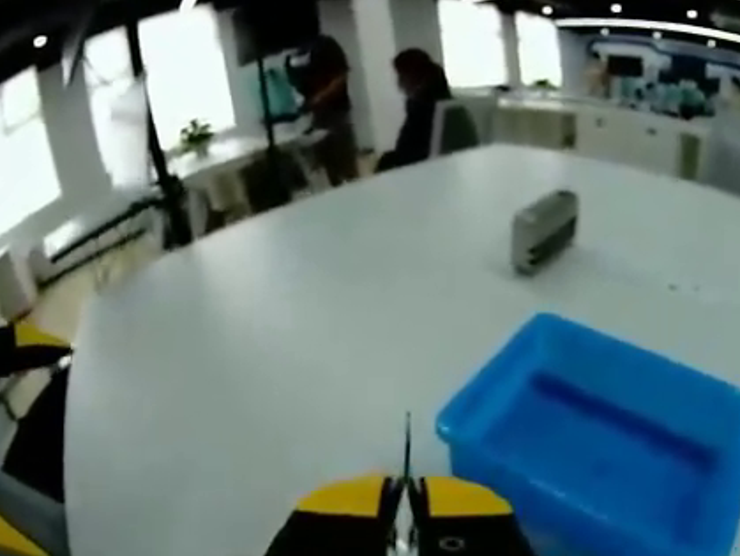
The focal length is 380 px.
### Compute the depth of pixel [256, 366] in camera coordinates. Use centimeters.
32.1 cm

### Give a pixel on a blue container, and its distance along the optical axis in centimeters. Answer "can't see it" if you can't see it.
[601, 442], 18.9 cm

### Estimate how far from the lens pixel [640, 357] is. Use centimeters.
18.4 cm

